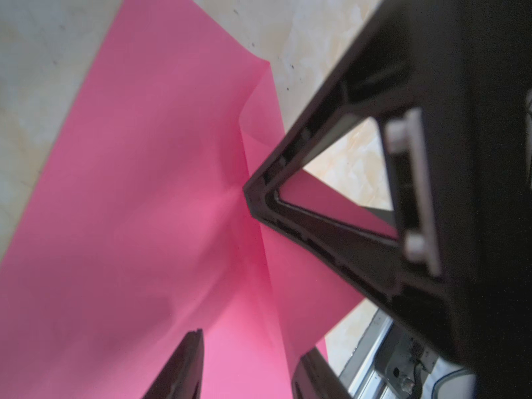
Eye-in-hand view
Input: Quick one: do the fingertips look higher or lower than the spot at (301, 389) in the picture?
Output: Higher.
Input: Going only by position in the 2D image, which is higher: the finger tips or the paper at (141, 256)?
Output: The paper at (141, 256).
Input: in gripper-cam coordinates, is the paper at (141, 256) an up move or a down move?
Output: Up.
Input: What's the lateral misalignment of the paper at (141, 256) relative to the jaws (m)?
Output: 0.043 m to the left.
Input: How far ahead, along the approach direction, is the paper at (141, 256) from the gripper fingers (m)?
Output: Around 0.018 m.
